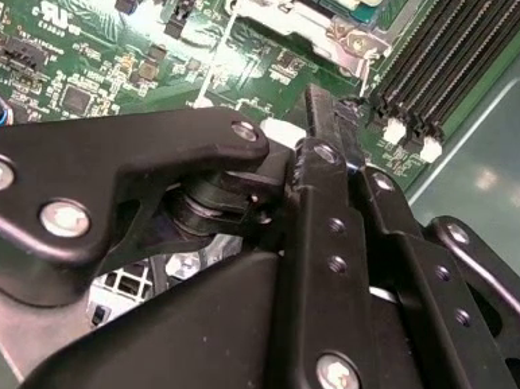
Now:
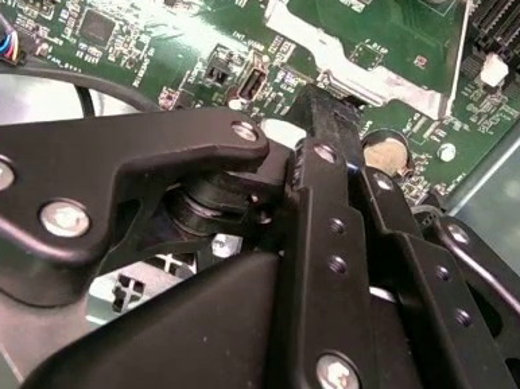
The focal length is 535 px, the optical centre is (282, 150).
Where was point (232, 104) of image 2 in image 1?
hidden
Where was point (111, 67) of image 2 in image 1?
hidden
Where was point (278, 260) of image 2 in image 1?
on the gripper
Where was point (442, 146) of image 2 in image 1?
hidden
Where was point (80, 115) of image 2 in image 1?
hidden
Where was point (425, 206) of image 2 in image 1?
hidden
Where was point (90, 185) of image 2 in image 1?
on the gripper
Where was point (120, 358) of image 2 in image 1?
on the gripper
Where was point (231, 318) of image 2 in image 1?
on the gripper
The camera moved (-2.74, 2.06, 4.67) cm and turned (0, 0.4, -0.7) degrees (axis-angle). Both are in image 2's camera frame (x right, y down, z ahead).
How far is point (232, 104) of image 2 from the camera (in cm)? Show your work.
Match in image 1: hidden, so can't triangulate
Depth ≈ 19.9 cm
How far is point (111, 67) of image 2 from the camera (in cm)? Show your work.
Match in image 1: hidden, so can't triangulate
Depth ≈ 20.2 cm
